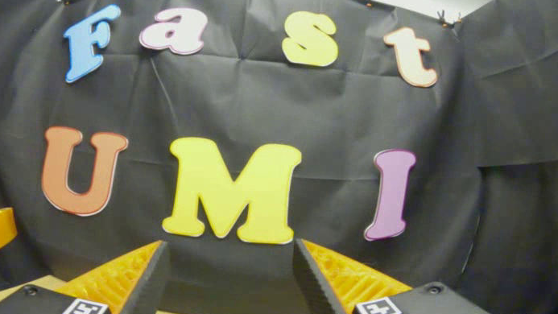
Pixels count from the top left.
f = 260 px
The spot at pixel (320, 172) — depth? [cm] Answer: about 75.5 cm
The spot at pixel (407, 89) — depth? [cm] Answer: about 85.2 cm
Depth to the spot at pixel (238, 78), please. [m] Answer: about 0.787 m
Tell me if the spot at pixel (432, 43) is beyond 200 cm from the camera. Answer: no
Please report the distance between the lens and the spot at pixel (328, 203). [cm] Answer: about 74.0 cm
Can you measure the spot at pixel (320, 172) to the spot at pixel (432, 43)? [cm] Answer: about 85.9 cm
